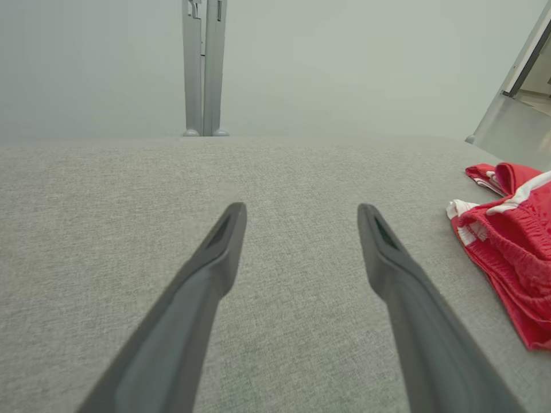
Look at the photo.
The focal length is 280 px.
nearer to lens (the spot at (492,229) / the spot at (547,117)): The spot at (492,229).
the spot at (127,296) z distance from camera: 171 mm.
more distant of the spot at (59,312) / the spot at (169,152): The spot at (169,152).
sensor-to-spot at (59,224) distance: 205 mm.
distance camera to the spot at (486,188): 367 mm.
line length the spot at (486,188) to the spot at (59,224): 478 mm.
